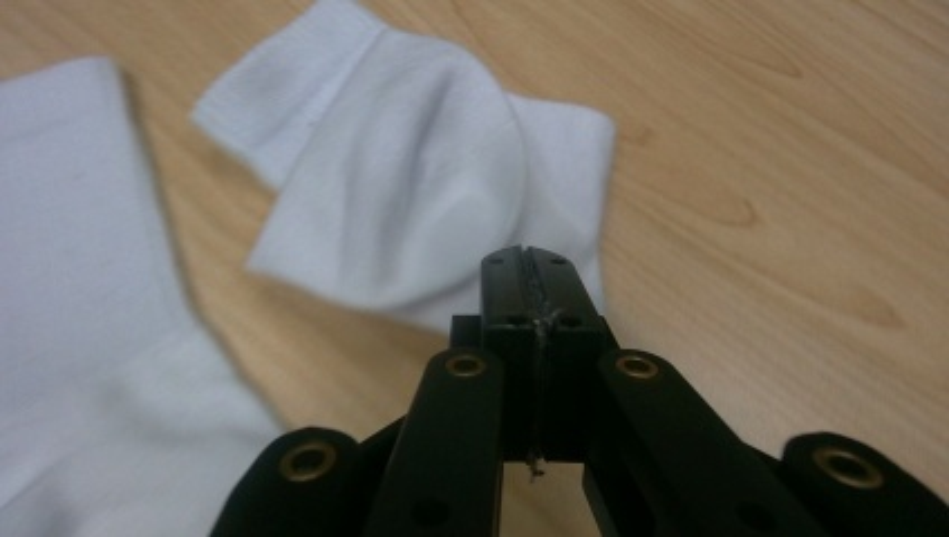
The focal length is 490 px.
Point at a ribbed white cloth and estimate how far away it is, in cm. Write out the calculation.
Location: (336, 79)
Edges: (203, 96), (597, 250)
Size in pixels = √((597 - 203)² + (250 - 96)²) = 423 px
Physical size ≈ 13.0 cm
Depth = focal length · physical size / size in pixels = 490 · 13.0 / 423 = 15.1 cm
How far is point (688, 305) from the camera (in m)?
0.144
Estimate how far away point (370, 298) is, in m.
0.130
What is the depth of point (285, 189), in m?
0.139
